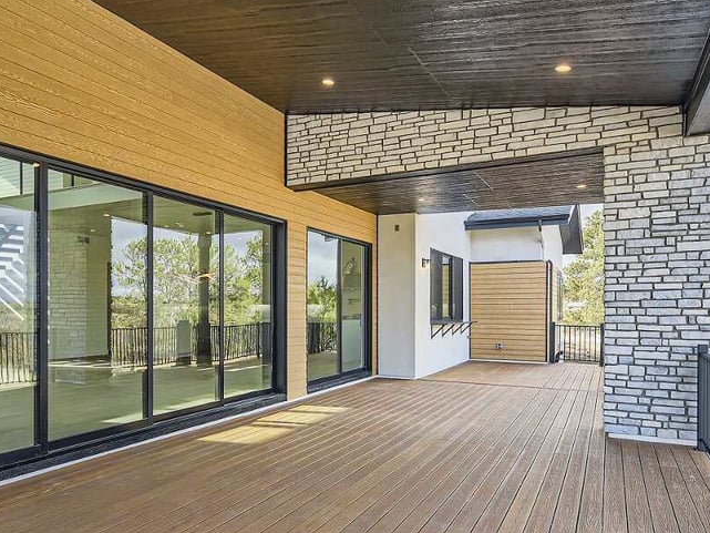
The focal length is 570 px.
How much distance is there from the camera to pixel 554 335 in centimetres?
1326

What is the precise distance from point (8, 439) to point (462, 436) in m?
3.84

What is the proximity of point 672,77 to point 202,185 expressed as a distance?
164 inches

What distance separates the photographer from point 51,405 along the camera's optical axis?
403cm

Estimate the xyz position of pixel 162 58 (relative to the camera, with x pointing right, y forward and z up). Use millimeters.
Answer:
(-1699, 5023, 1811)

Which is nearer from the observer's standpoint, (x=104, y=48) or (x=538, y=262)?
(x=104, y=48)

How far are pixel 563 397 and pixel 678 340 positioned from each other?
2.85m

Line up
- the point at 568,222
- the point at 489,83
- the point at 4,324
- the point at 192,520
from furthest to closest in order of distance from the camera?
the point at 568,222, the point at 489,83, the point at 4,324, the point at 192,520

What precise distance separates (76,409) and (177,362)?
1.19 meters

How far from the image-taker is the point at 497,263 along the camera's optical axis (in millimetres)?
13185

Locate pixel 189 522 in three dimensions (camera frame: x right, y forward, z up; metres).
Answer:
(-0.94, 3.13, -1.45)

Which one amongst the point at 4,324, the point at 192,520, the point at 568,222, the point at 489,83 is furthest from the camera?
the point at 568,222

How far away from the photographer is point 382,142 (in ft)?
21.5

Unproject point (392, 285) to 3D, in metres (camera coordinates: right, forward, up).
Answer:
(0.61, 9.87, -0.34)

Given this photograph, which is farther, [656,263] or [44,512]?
[656,263]

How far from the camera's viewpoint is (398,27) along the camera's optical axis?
4.34m

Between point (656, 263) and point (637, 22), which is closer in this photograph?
point (637, 22)

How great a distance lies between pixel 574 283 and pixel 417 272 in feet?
67.8

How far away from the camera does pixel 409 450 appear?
489 cm

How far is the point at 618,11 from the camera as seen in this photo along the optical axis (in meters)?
3.92

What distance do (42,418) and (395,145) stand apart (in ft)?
14.5

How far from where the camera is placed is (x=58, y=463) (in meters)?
4.02

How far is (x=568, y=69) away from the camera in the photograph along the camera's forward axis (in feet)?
16.0
